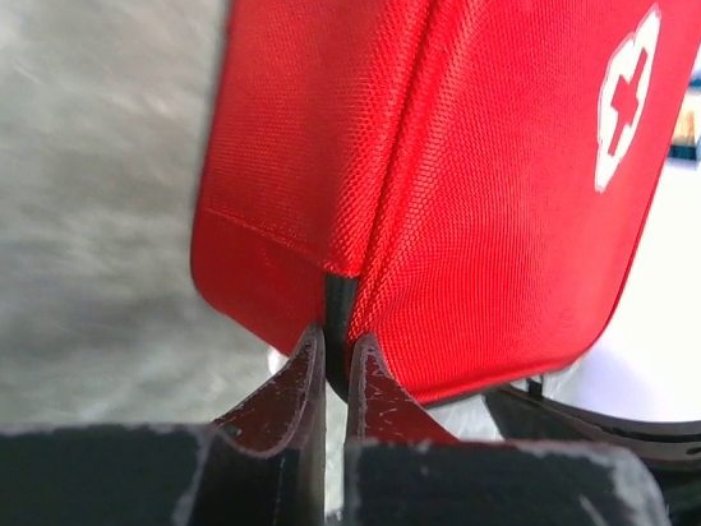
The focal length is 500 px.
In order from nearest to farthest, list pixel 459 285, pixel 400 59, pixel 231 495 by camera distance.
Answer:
pixel 231 495 < pixel 400 59 < pixel 459 285

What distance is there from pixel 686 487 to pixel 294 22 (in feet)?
0.77

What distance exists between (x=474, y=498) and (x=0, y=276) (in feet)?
0.55

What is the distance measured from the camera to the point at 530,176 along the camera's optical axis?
0.615 feet

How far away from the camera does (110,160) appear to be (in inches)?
6.61

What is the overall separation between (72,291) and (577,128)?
201 mm

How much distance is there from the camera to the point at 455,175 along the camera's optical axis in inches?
6.05

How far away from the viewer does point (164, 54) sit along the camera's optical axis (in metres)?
0.17

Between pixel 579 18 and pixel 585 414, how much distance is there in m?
0.19

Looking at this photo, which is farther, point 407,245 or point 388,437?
point 407,245

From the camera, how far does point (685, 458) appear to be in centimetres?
20.3

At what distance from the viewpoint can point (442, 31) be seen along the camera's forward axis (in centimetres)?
13.6

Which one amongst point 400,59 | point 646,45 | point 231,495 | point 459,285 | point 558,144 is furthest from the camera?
point 646,45

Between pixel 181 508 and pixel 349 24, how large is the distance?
137 mm

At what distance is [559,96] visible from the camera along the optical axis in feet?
0.61

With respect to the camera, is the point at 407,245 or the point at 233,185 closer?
the point at 407,245

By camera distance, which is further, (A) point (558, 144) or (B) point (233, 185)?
(A) point (558, 144)

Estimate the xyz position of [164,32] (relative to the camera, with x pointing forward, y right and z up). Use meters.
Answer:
(0.170, -0.062, 0.076)

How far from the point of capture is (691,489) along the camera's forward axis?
0.655ft

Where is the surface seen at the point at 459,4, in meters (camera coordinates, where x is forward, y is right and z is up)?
(0.136, 0.029, 0.070)

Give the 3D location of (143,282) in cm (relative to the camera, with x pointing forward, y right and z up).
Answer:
(18.7, -7.7, -0.7)

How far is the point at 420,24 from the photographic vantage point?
5.31 inches

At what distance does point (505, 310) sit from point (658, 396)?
2.013 feet
